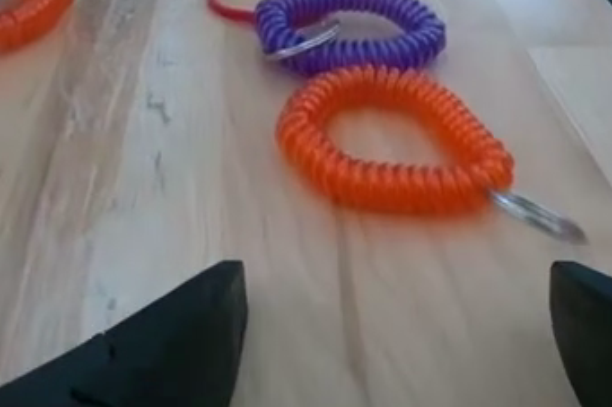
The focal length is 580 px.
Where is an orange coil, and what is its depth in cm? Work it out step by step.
Location: (368, 185)
Edge pixels: (276, 133), (500, 146)
Span in pixels = √((500 − 276)² + (146 − 133)²) = 224 px
True span ≈ 5.2 cm
Depth = focal length × true span / span in pixels = 580 × 5.2 / 224 = 13.5 cm
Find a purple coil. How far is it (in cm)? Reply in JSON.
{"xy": [309, 0], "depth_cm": 17.6}
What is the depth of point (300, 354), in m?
0.106
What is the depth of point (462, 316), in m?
0.113
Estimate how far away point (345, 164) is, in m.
0.129
